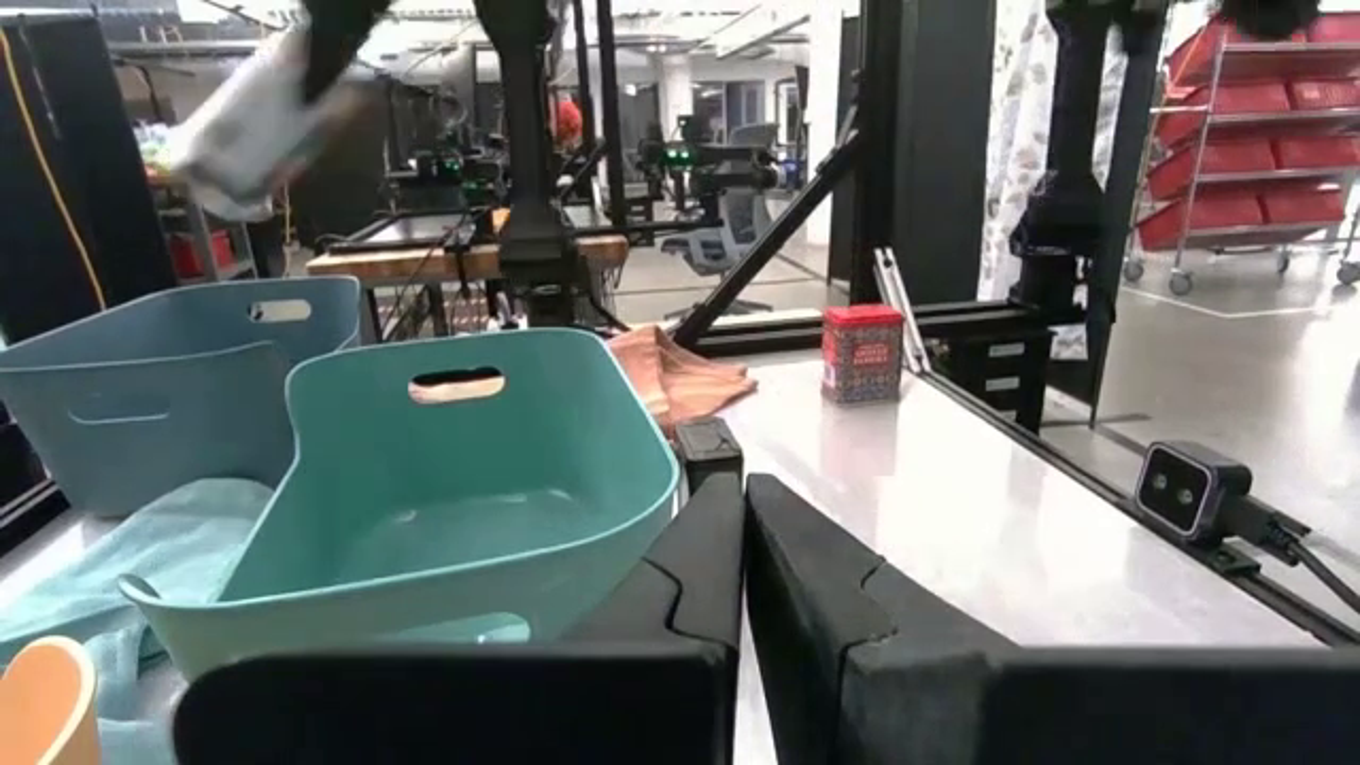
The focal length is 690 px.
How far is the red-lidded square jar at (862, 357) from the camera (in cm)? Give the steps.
True size ≈ 8.8 cm
Opposite edges: (862, 307), (862, 402)
Size in pixels = 402 - 307 = 95 px
Distance from the camera = focal length · true size / size in pixels = 690 · 8.8 / 95 = 63.9 cm
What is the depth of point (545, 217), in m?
0.691
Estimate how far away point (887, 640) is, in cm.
5.8
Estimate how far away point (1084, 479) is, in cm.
47.8
